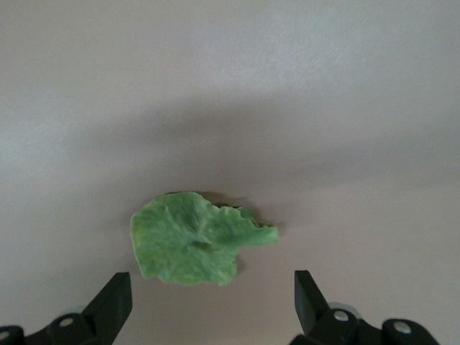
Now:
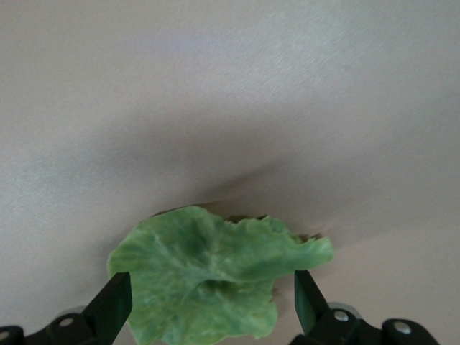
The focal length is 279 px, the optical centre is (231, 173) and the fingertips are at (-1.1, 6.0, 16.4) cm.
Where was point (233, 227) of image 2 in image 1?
[217, 210]
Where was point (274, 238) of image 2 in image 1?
[242, 222]
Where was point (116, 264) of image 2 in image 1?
[137, 221]
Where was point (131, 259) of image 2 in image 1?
[146, 219]
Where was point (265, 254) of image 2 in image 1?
[235, 230]
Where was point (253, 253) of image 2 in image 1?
[227, 229]
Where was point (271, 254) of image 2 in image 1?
[238, 231]
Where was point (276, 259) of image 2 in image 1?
[241, 235]
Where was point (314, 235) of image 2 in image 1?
[268, 224]
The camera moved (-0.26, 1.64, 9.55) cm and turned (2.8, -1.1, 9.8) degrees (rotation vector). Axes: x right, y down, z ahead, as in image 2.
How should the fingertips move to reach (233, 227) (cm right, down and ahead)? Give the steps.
Match in image 1: (217, 210)
Lens distortion: small
Corrected for the turn = (217, 210) rotated by (-2.8, 1.1, -9.8) degrees = (230, 225)
Parallax in x = 230 - 233 = -3 px, too small to triangulate
Depth ≈ 17.5 cm
Right of the camera = (x - centre x) · depth / focal length = (233 - 231) · 17.5 / 279 = 0.1 cm
Down from the camera = (y - centre y) · depth / focal length = (227 - 173) · 17.5 / 279 = 3.4 cm
From the fingertips = (right, down, depth) - fingertips = (0.1, 3.4, 17.5) - (-1.1, 6.0, 16.4) = (1.2, -2.6, 1.1) cm
Between the fingers? no
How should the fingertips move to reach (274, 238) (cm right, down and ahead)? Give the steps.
Match in image 1: (242, 222)
Lens distortion: small, but the point shifts too little to triangulate reliably
Depth ≈ 17.3 cm
Right of the camera = (x - centre x) · depth / focal length = (274 - 231) · 17.3 / 279 = 2.7 cm
Down from the camera = (y - centre y) · depth / focal length = (238 - 173) · 17.3 / 279 = 4.0 cm
From the fingertips = (right, down, depth) - fingertips = (2.7, 4.0, 17.3) - (-1.1, 6.0, 16.4) = (3.8, -2.0, 0.9) cm
Between the fingers? maybe
